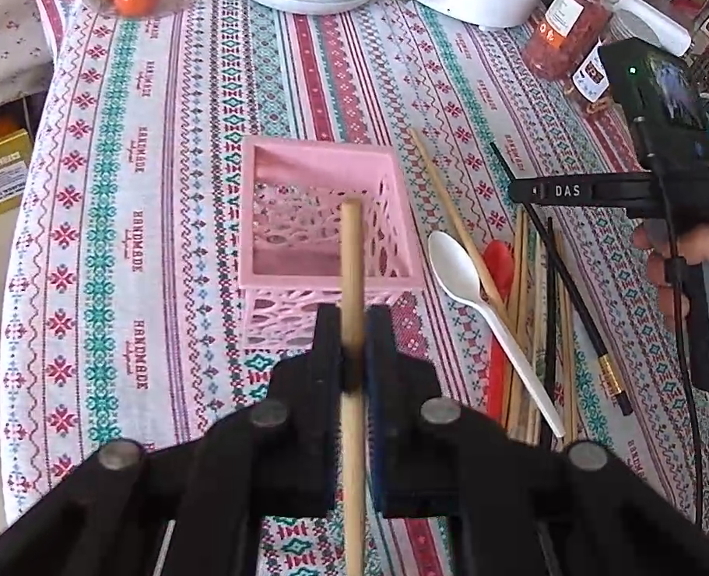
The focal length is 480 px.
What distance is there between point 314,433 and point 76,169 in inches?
11.17

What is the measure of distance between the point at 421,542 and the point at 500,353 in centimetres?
13.0

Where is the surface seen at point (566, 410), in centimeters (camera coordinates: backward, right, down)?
(-30.2, 14.4, 9.0)

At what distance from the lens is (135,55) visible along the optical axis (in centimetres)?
32.6

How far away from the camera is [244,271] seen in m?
0.182

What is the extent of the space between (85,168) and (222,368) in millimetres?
163

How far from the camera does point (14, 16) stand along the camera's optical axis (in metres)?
0.380

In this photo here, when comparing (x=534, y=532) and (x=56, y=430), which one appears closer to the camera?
(x=534, y=532)

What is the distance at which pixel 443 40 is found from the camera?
441 mm

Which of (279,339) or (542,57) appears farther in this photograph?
(542,57)

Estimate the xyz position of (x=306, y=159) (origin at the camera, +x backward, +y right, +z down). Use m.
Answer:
(-0.223, -0.023, -0.061)

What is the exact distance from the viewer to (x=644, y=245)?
0.250 meters

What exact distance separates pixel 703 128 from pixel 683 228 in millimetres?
73

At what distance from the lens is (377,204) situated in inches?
9.59

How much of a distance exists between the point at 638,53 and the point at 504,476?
0.247 meters

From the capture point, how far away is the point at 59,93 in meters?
0.293

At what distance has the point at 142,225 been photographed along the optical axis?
0.909 ft

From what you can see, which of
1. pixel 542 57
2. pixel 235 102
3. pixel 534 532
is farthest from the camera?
pixel 542 57

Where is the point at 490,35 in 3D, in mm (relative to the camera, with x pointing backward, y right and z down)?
(-473, 158, -281)

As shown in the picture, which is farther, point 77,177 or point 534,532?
point 77,177

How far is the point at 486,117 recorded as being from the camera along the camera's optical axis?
1.336 ft

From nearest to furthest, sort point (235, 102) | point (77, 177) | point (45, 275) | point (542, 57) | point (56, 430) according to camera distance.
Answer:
point (56, 430) < point (45, 275) < point (77, 177) < point (235, 102) < point (542, 57)

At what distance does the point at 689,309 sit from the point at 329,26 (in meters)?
0.384
